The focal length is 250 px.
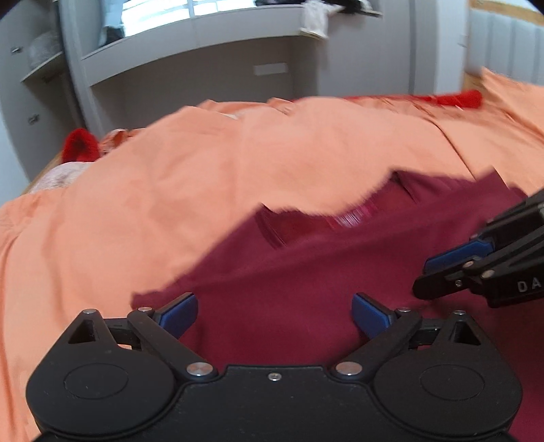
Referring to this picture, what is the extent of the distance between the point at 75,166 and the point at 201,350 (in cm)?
66.4

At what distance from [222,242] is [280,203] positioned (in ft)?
0.240

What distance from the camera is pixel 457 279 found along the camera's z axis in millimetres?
121

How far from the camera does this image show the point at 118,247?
0.236m

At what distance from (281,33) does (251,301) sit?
59.06 inches

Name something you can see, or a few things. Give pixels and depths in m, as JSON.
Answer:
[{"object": "orange bedsheet", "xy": [170, 204], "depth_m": 0.271}]

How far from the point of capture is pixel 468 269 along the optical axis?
0.366ft

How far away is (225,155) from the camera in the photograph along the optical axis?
0.326 m

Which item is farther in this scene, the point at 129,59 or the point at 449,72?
the point at 449,72

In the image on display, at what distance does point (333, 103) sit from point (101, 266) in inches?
18.60

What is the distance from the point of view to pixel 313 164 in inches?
11.69

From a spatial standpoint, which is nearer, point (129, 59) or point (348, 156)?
point (348, 156)

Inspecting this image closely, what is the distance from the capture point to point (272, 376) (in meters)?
0.051

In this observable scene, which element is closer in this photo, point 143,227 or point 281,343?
point 281,343

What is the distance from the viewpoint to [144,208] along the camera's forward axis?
0.276m

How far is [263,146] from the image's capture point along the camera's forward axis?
1.077 feet

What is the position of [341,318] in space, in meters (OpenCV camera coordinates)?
(0.044, 0.056, 0.154)

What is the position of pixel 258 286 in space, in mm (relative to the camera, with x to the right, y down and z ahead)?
(-11, 39, 178)
